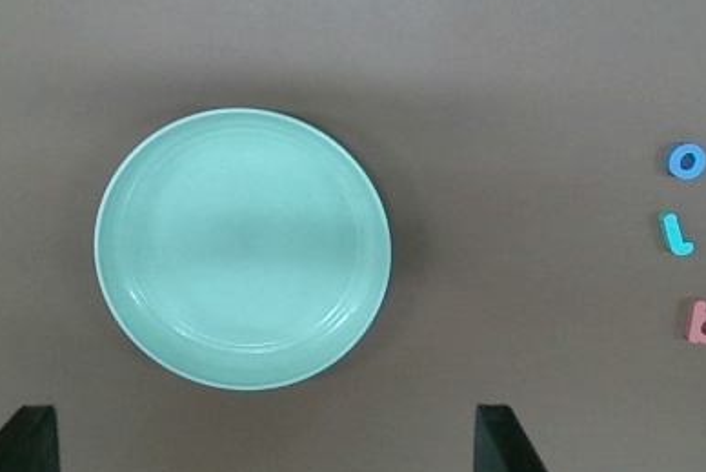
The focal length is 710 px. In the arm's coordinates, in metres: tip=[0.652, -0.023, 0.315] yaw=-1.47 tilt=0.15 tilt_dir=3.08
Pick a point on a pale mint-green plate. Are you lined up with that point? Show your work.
Pale mint-green plate: at (244, 246)
Where the gripper would land: (308, 136)
Offset right in the picture ≈ -0.046 m
Offset up in the picture ≈ -0.079 m
Picture right, in the arm's axes = (cos(yaw), sin(yaw)) = (cos(-1.47), sin(-1.47)) = (0.101, -0.995)
Picture up, in the arm's axes = (-sin(yaw), cos(yaw)) = (0.995, 0.101)
Move = offset right × picture right + offset up × picture up = -0.046 × (0.101, -0.995) + (-0.079) × (0.995, 0.101) = (-0.083, 0.038) m
Target = tip + move = (0.652, -0.023) + (-0.083, 0.038) = (0.569, 0.015) m
Distance to move = √((-0.083)² + 0.038²) = 0.091 m
Lined up (within 0.02 m)? 0.091 ≥ 0.02, so no
